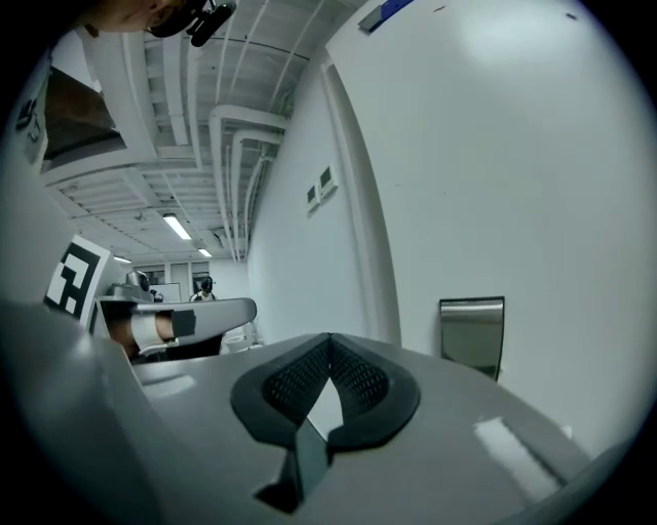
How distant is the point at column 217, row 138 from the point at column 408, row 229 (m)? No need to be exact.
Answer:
roughly 1.31 m
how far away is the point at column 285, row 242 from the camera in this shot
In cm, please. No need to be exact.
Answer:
roughly 87 cm
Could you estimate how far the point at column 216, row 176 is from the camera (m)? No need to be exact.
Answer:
roughly 1.12 m
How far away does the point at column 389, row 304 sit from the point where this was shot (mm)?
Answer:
roughly 279 mm
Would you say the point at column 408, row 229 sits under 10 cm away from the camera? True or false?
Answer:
false
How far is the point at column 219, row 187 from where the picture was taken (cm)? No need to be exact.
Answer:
roughly 127 cm
